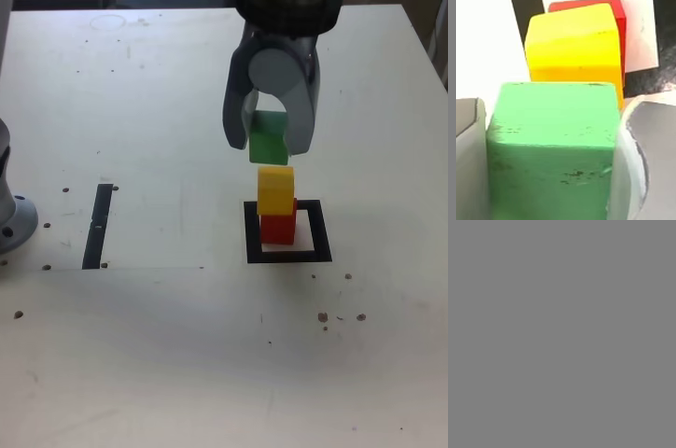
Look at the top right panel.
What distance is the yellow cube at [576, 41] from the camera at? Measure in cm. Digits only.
18.5
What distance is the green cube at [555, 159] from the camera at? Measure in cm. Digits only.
11.0
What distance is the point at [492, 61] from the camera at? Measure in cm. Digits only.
27.8
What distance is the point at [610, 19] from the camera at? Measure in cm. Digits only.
19.5
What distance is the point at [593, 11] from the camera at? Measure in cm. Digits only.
20.6
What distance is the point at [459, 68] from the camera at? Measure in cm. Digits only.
27.9
